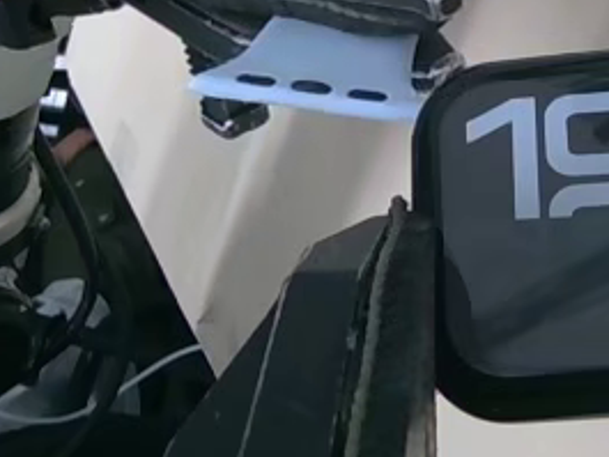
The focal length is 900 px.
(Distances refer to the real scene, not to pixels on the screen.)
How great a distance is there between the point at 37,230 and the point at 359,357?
11.44 inches

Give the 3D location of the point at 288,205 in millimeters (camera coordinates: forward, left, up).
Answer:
(330, 5, 8)

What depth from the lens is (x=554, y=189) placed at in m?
0.10

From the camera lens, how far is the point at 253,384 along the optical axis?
0.07 metres

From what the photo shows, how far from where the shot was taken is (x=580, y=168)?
95 mm

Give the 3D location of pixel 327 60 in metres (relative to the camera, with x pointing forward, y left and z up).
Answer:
(0.121, -0.003, 0.022)

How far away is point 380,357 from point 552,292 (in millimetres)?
27

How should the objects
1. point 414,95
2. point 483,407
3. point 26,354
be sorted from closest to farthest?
1. point 483,407
2. point 414,95
3. point 26,354

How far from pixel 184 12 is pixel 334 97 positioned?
3.7 centimetres

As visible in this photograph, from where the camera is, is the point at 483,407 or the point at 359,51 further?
the point at 359,51

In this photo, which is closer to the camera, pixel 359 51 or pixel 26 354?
pixel 359 51

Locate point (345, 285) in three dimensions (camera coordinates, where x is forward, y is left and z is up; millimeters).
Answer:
(82, -4, -5)

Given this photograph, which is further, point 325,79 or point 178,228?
point 178,228

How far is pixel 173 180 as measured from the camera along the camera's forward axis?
1.424 ft

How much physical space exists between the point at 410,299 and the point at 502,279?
0.02 metres

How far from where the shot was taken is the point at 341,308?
0.254ft

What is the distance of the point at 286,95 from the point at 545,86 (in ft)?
0.12

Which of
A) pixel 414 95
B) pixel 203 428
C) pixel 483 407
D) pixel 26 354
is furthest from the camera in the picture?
pixel 26 354

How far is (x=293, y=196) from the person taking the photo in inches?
12.90

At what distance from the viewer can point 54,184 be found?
0.36 metres

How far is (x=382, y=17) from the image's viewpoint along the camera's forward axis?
119 mm

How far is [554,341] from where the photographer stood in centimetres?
8.8

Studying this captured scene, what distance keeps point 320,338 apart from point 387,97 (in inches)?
2.01
